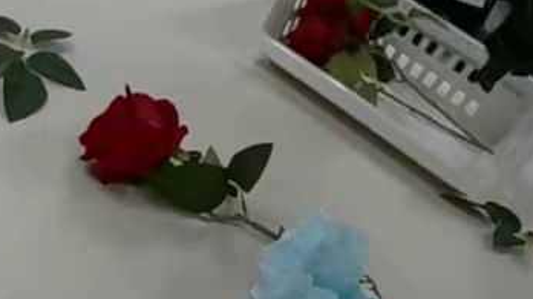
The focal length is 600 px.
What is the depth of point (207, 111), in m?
0.626
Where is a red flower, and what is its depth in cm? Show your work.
Pixel: (135, 134)
Edges: (95, 175), (168, 101)
Size in the image = √((168 - 95)² + (175 - 101)²) = 104 px
Physical size ≈ 8.1 cm
Distance from the camera = focal length · physical size / size in the image = 600 · 8.1 / 104 = 46.7 cm
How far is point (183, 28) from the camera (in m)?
0.757
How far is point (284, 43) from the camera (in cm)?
81.2
